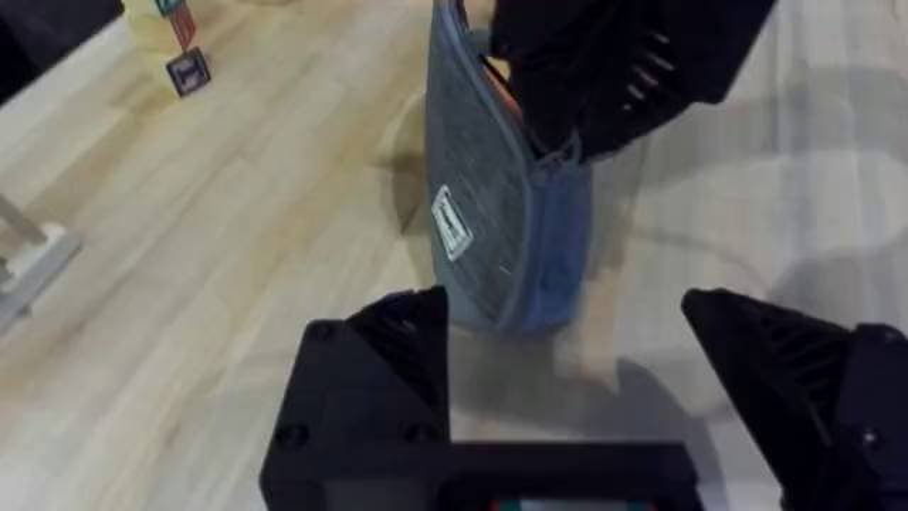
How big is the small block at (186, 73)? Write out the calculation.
Actual size ≈ 2.7 cm
Opposite edges: (173, 80), (206, 63)
Size in the image = √((206 − 173)² + (80 − 63)²) = 37 px
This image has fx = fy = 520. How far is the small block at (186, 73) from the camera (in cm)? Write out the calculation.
Distance = focal length × actual size / size in the image = 520 × 2.7 / 37 = 37.9 cm
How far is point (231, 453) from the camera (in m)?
0.249
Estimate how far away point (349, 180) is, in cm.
34.9
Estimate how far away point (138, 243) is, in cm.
31.5
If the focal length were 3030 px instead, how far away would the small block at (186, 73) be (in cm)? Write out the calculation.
Distance = focal length × actual size / size in the image = 3030 × 2.7 / 37 = 221.1 cm
